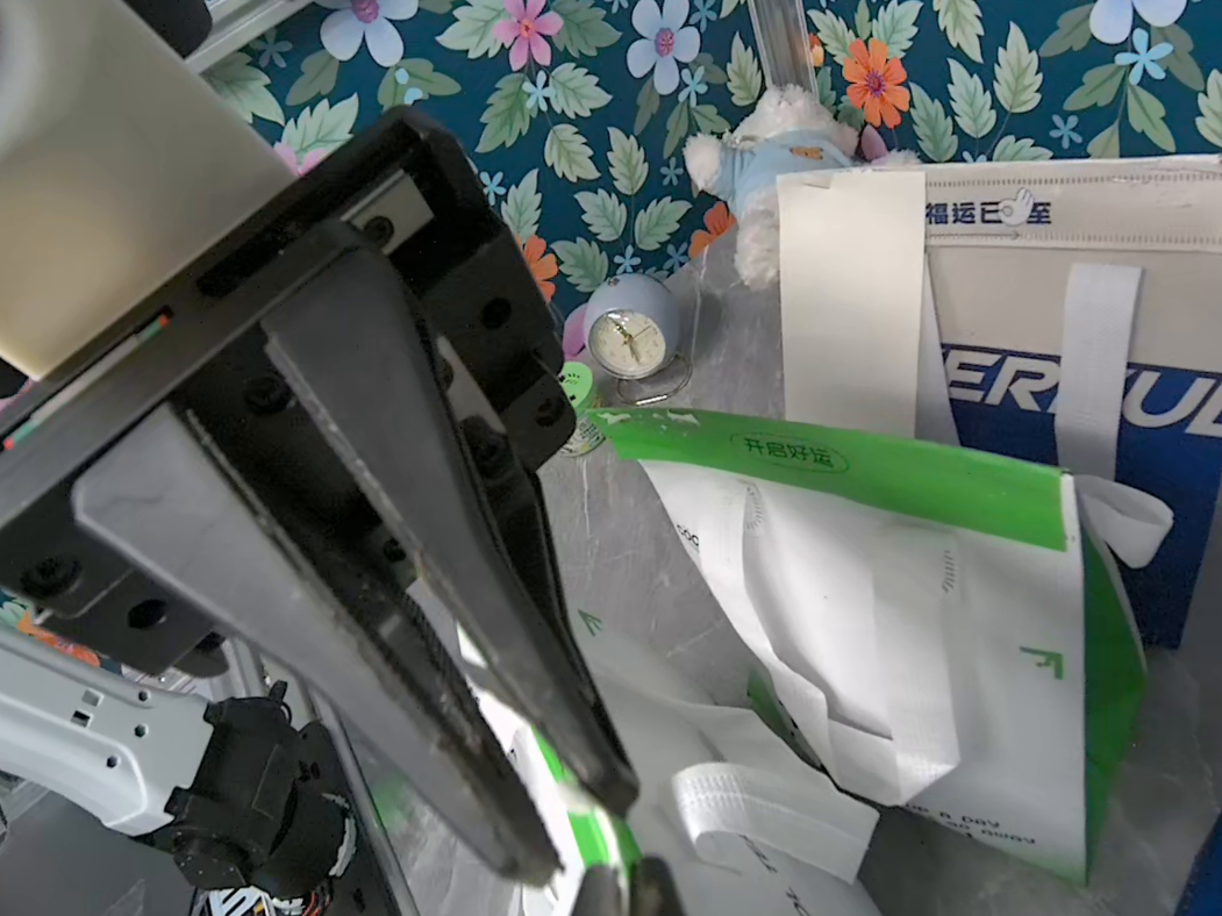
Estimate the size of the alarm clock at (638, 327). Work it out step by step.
Actual span ≈ 8.0 cm
Edge pixels: (587, 327), (678, 327)
Span in pixels = 678 − 587 = 91 px
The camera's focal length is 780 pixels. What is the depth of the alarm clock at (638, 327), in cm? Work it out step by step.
Depth = focal length × actual span / span in pixels = 780 × 8.0 / 91 = 68.6 cm
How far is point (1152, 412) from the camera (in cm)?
34.0
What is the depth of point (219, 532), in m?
0.11
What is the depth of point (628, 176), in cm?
83.3
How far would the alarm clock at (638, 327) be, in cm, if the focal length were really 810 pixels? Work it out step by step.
Depth = focal length × actual span / span in pixels = 810 × 8.0 / 91 = 71.2 cm
